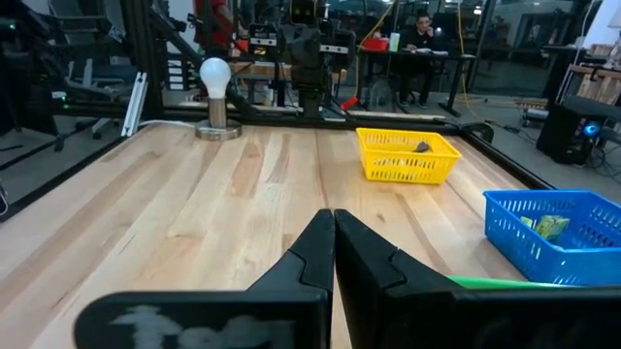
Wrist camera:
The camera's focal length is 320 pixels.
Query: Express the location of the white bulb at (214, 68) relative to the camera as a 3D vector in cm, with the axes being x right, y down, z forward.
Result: -17.9, -20.0, 60.5
